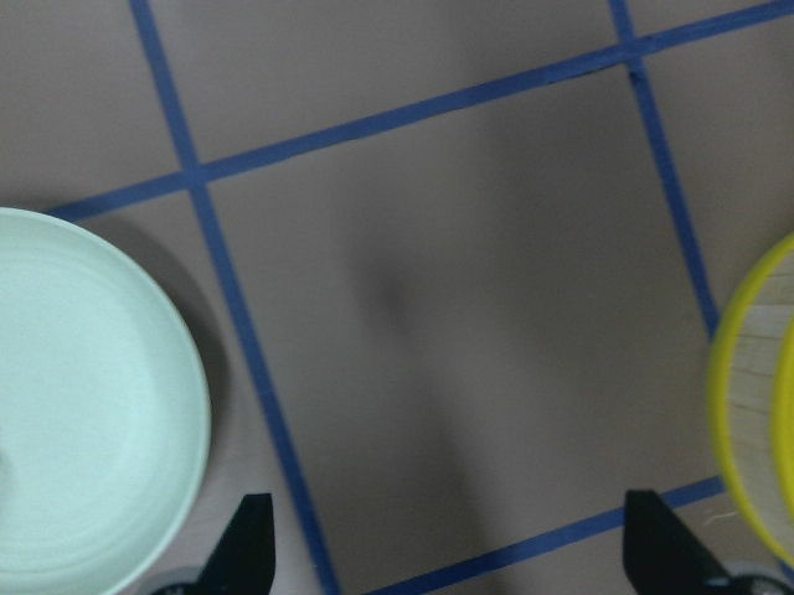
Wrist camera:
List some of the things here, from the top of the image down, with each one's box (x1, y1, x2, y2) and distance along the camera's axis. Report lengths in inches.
- light green plate: [0, 208, 210, 595]; 11.6 in
- yellow rimmed white plate: [708, 234, 794, 566]; 11.0 in

